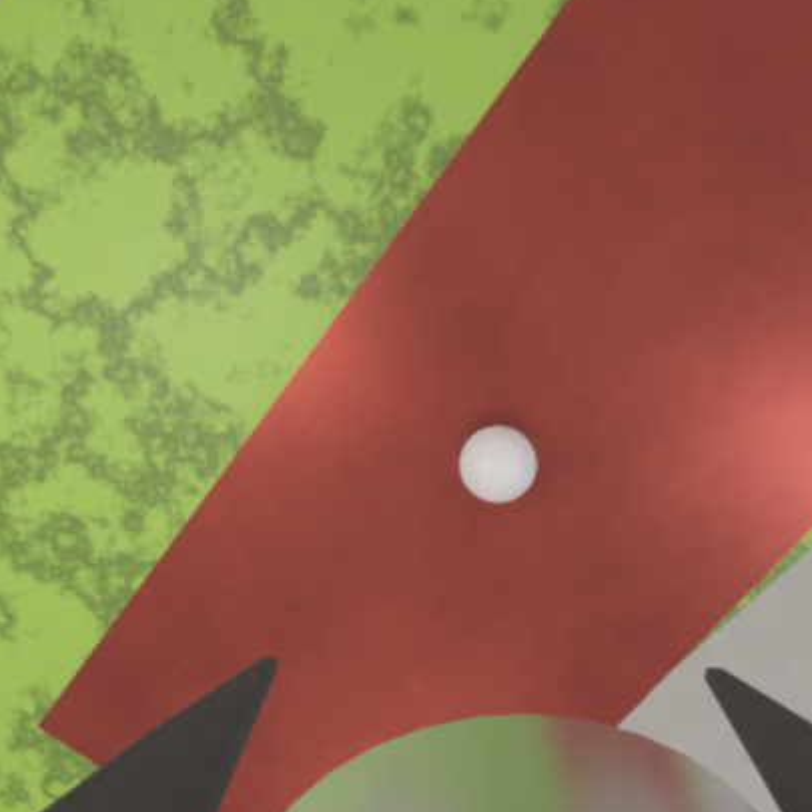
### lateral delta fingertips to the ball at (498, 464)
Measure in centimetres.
1.4 cm right

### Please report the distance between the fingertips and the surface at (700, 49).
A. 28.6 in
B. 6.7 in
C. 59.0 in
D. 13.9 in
D

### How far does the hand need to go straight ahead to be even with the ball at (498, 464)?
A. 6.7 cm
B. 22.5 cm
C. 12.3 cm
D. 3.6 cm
B

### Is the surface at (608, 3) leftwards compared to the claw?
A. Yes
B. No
B

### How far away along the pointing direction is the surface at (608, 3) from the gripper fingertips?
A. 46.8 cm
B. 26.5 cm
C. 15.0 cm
B

